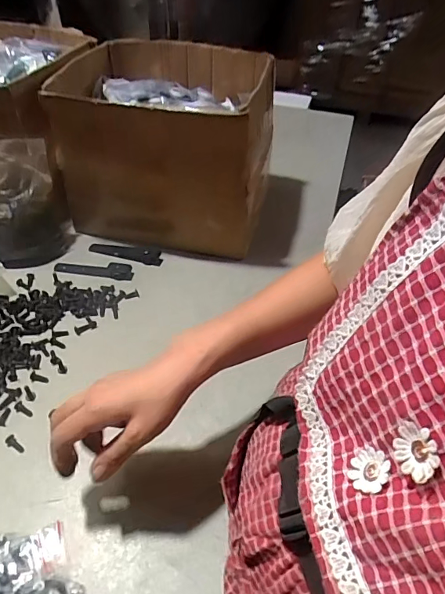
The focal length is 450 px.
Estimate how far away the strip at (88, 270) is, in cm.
71.9
